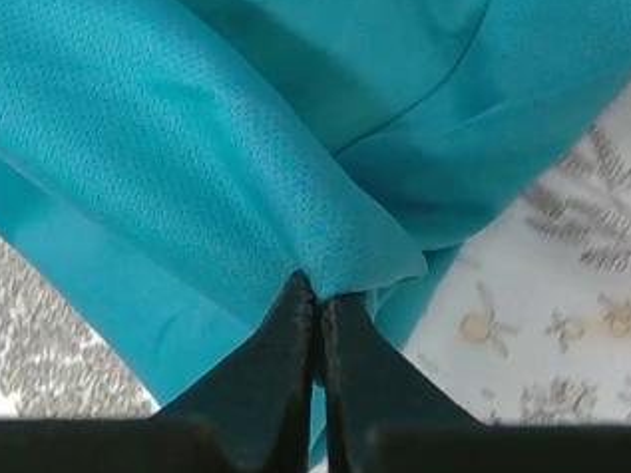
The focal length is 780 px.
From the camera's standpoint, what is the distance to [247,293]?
0.556 feet

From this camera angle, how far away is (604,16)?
7.90 inches

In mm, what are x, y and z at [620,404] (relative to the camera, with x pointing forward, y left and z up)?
(221, -86, -47)

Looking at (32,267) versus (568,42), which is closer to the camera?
(568,42)

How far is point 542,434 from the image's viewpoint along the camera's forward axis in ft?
0.11

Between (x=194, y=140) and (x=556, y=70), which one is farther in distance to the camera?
(x=556, y=70)

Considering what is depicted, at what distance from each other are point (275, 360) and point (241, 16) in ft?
0.55

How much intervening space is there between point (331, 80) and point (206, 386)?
0.524 feet

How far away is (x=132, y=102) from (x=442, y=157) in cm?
9.4

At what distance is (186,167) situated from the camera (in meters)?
0.17

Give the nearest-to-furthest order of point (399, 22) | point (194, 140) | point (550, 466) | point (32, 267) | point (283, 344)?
point (550, 466)
point (283, 344)
point (194, 140)
point (399, 22)
point (32, 267)

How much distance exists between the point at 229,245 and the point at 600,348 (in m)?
0.12

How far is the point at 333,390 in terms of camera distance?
9.2 cm

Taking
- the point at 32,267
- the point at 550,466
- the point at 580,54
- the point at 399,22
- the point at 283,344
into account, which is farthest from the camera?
the point at 32,267

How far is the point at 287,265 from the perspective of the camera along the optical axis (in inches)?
6.18

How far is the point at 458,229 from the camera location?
22.8 cm

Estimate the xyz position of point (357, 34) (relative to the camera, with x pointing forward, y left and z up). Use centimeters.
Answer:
(23.1, -1.3, 6.1)

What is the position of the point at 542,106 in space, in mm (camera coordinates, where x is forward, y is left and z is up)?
(212, -62, 36)

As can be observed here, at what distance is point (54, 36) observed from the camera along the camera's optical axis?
173 mm

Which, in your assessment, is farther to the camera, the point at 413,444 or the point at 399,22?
the point at 399,22

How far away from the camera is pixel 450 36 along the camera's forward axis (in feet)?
0.72

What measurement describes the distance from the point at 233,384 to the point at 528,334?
0.15 m

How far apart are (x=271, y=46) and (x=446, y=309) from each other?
97 millimetres
